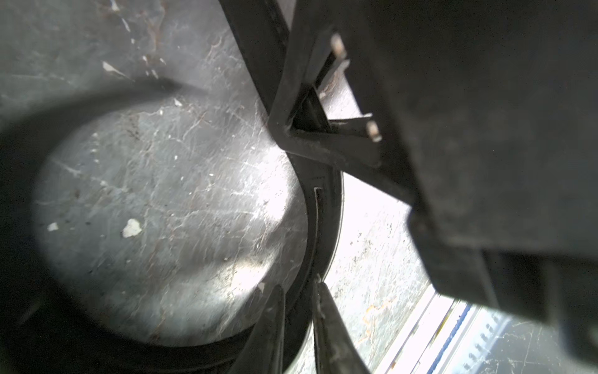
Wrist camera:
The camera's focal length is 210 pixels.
**Give me the depth of the spot at (390, 347).**
Approx. 16.9 centimeters.

**Give me the depth of the spot at (148, 318).**
Approx. 10.2 centimeters.

**Give me the depth of the spot at (291, 257).**
Approx. 12.6 centimeters.

**Give me the depth of the spot at (300, 278).**
Approx. 12.7 centimeters.

**Give me the depth of the spot at (326, 304).**
Approx. 8.1 centimeters.

**Give me the depth of the spot at (129, 334).**
Approx. 10.1 centimeters.

